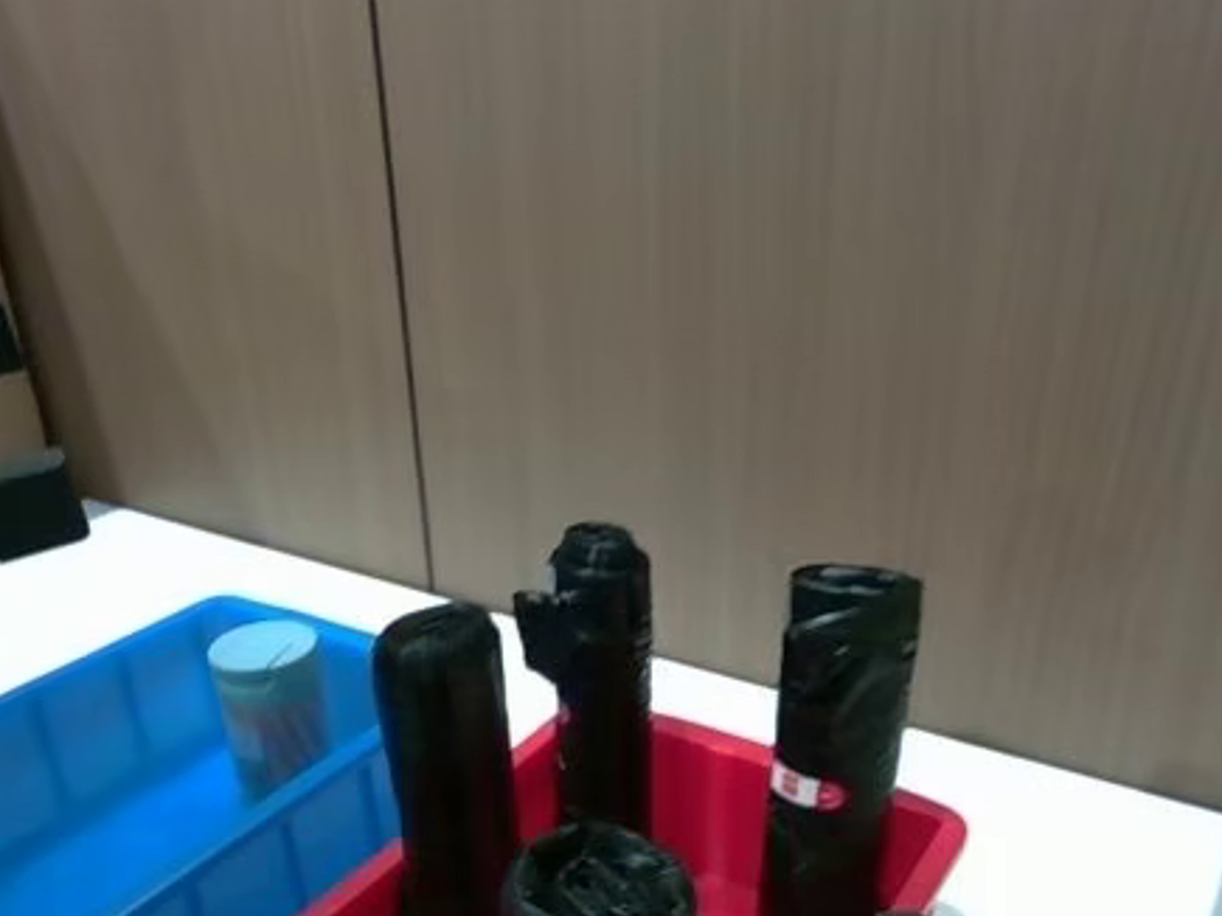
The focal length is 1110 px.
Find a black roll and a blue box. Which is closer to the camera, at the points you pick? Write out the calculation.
Black roll: pixel (442, 703), depth ≈ 33.9 cm
Blue box: pixel (43, 866), depth ≈ 49.2 cm
Depths: 33.9 < 49.2
Closer: black roll
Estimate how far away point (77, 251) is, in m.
0.80
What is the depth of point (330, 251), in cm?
67.7
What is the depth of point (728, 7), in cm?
50.0
